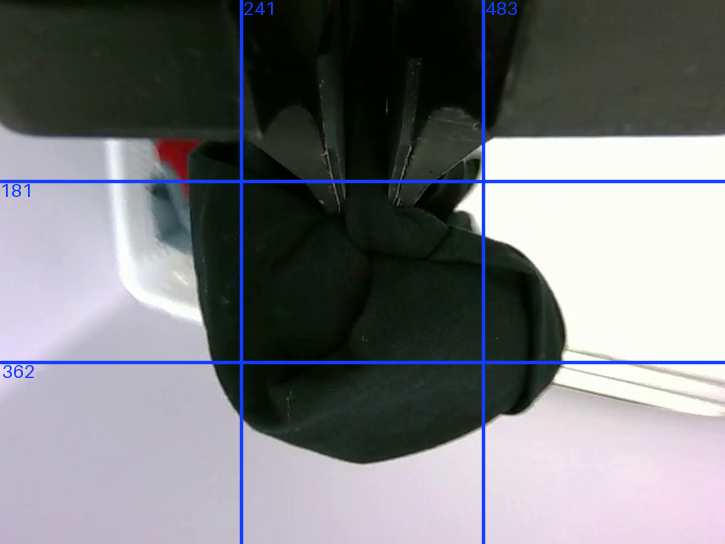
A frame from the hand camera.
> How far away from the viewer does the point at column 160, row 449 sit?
about 16.4 inches
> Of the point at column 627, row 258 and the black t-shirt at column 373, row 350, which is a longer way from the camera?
the point at column 627, row 258
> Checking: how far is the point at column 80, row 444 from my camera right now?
about 16.0 inches
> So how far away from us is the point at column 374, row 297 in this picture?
about 4.7 inches
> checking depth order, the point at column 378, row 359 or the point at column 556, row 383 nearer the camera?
the point at column 378, row 359
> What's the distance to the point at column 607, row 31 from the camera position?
about 1.1 inches
